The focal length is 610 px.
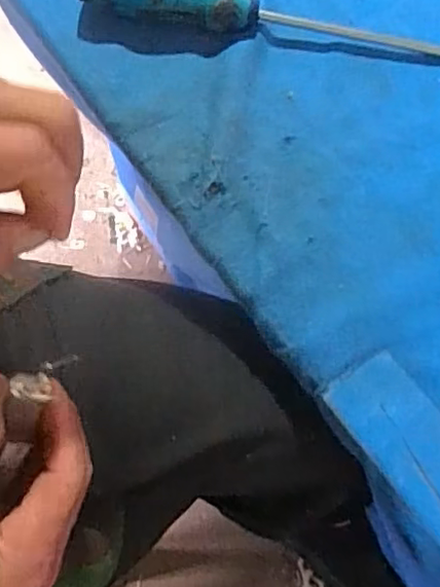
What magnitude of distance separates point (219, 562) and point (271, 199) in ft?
2.32

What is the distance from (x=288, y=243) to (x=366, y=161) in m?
0.07

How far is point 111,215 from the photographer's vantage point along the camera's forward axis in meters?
1.00

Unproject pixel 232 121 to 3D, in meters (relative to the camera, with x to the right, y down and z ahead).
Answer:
(0.006, -0.099, 0.346)

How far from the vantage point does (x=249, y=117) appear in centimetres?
35.0

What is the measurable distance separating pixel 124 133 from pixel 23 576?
0.23 metres

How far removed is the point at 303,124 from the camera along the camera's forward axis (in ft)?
1.17

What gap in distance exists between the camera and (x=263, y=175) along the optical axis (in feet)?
1.14

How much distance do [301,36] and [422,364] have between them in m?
0.20

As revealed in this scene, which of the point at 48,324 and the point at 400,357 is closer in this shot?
the point at 400,357

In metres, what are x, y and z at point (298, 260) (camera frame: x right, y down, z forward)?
(0.041, -0.019, 0.339)

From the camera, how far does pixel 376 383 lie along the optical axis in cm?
32.7

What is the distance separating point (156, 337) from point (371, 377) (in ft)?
0.41

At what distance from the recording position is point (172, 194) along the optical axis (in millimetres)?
342

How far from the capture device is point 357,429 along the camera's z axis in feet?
1.06

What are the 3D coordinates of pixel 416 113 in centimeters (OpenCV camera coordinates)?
(11.4, -10.7, 36.6)

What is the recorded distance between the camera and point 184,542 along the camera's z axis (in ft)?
2.97

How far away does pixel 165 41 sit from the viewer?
0.36m

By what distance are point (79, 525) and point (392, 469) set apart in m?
0.20

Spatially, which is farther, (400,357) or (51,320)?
(51,320)
